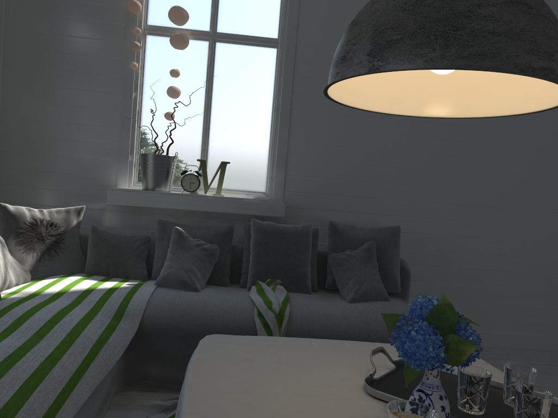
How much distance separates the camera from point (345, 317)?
10.7 ft

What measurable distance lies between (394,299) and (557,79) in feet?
9.87

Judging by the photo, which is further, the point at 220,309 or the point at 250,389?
the point at 220,309

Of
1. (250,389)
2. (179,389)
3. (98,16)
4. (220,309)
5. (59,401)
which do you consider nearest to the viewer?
(250,389)

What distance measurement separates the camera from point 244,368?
1.62 meters

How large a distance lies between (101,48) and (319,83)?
6.35ft

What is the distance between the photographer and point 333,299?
145 inches

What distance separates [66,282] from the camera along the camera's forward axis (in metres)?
3.36

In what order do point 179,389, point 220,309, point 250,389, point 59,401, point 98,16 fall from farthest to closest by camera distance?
point 98,16 > point 220,309 > point 179,389 > point 59,401 > point 250,389

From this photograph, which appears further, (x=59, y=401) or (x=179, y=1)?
(x=179, y=1)

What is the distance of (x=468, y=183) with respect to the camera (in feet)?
14.8

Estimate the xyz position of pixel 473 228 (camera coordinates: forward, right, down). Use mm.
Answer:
(4555, 1831, 100)

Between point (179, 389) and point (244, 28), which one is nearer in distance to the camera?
point (179, 389)

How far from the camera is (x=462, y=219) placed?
4543 mm

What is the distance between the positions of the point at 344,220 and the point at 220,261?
4.17 feet

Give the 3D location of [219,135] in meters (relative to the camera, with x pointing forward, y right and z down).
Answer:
(4.39, -0.54, -0.75)

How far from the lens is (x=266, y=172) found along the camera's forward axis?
14.6ft

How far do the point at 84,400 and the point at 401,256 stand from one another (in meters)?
3.09

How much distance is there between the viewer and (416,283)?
179 inches

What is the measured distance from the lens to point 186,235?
12.4 ft

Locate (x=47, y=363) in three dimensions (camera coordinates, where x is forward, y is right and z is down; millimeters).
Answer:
(2110, -1013, 639)

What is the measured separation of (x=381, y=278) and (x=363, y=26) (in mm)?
3047

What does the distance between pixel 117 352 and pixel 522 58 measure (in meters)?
2.48
